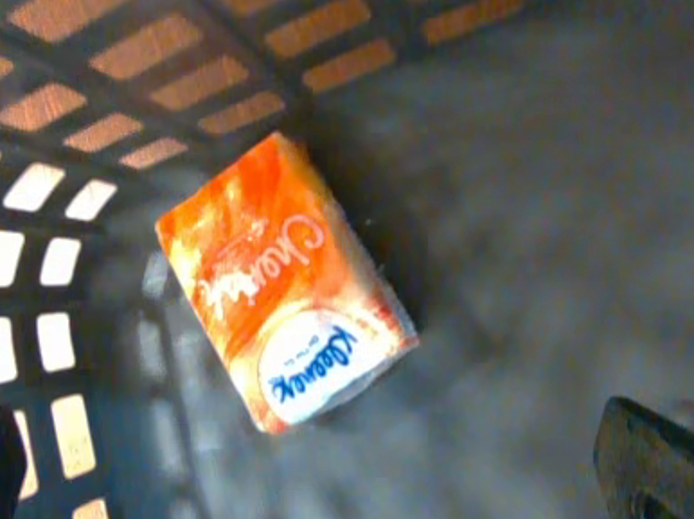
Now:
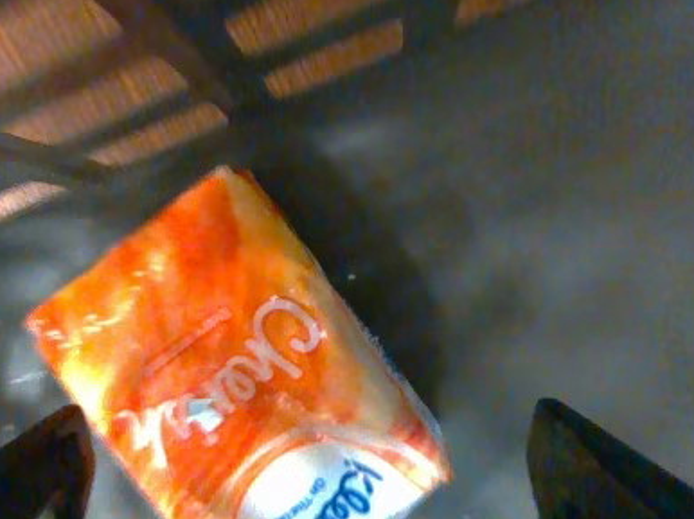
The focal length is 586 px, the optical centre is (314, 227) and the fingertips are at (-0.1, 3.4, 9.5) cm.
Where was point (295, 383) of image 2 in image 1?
[304, 268]
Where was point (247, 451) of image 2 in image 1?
[271, 312]
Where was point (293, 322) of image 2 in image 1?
[307, 229]
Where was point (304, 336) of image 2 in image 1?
[313, 238]
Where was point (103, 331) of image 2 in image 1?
[196, 230]
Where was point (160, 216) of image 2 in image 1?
[237, 161]
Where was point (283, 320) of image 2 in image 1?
[301, 227]
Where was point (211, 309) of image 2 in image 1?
[258, 218]
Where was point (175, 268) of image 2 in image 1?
[240, 193]
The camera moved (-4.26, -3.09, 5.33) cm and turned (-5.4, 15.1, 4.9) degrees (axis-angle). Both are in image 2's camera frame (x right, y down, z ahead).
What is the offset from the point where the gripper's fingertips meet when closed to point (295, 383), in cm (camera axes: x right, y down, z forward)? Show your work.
Match in image 1: (304, 268)
Lens distortion: small
Corrected for the turn = (304, 268) rotated by (5.4, -15.1, -4.9) degrees = (147, 221)
Parallax in y = 221 - 383 = -162 px
Pixels from centre = 221 - 227 = -6 px
Depth = (focal length * move down - pixels from centre * move ahead) / parallax = (586 * (-3.09) - (-6) * 5.33) / (-162) = (-1810.74 - (-31.98)) / (-162) = -1778.76 / (-162) = 11.0 cm
Right of the camera = (x - centre x) * depth / focal length = (295 - 314) * 11.0 / 586 = -0.4 cm
Down from the camera = (y - centre y) * depth / focal length = (383 - 227) * 11.0 / 586 = 2.9 cm
Offset = (right, down, depth) - fingertips = (-0.4, 2.9, 11.0) - (-0.1, 3.4, 9.5) = (-0.3, -0.5, 1.5) cm
Would the fingertips close on that exact spot? no
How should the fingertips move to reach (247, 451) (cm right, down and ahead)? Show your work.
Match in image 1: (271, 312)
Lens distortion: small
Corrected for the turn = (271, 312) rotated by (5.4, -15.1, -4.9) degrees = (116, 269)
Parallax in y = 269 - 451 = -182 px
Pixels from centre = 269 - 227 = 42 px
Depth = (focal length * move down - pixels from centre * move ahead) / parallax = (586 * (-3.09) - 42 * 5.33) / (-182) = (-1810.74 - 223.86) / (-182) = -2034.6 / (-182) = 11.2 cm
Right of the camera = (x - centre x) * depth / focal length = (247 - 314) * 11.2 / 586 = -1.3 cm
Down from the camera = (y - centre y) * depth / focal length = (451 - 227) * 11.2 / 586 = 4.3 cm
Offset = (right, down, depth) - fingertips = (-1.3, 4.3, 11.2) - (-0.1, 3.4, 9.5) = (-1.2, 0.9, 1.7) cm
Would the fingertips close on that exact spot? maybe
